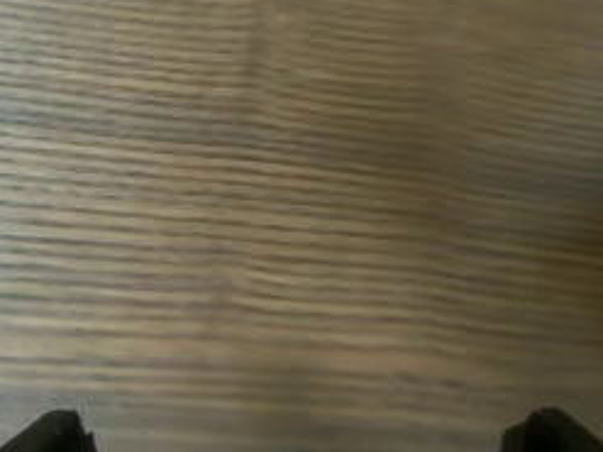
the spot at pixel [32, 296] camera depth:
0.16 metres.
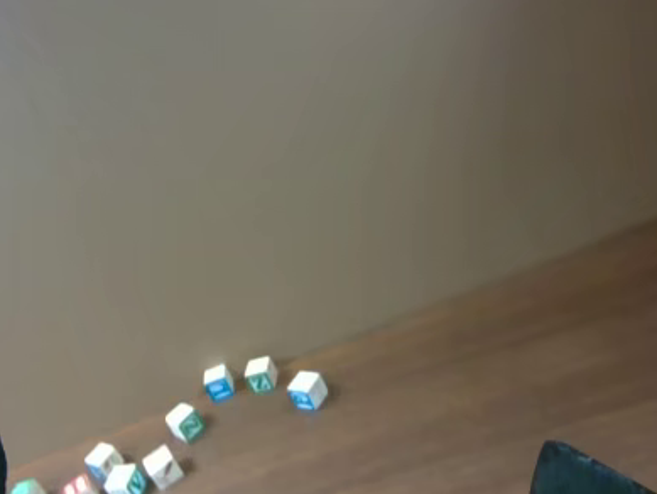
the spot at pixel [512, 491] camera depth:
0.44 metres.
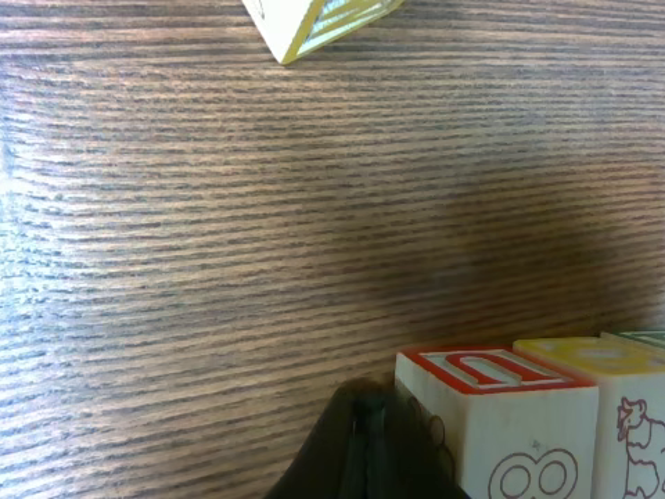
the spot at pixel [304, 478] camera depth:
0.06 metres.
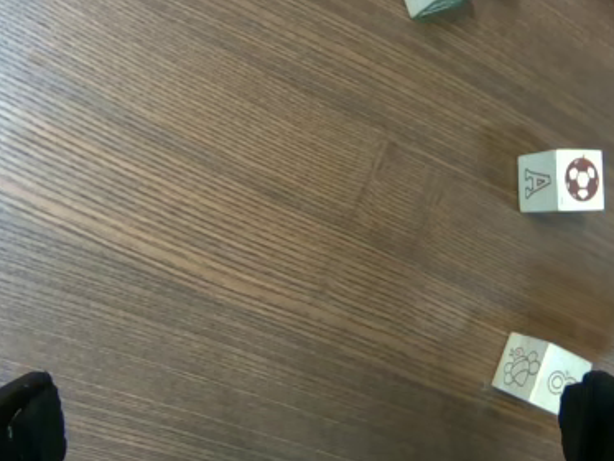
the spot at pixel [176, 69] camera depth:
0.23 metres.
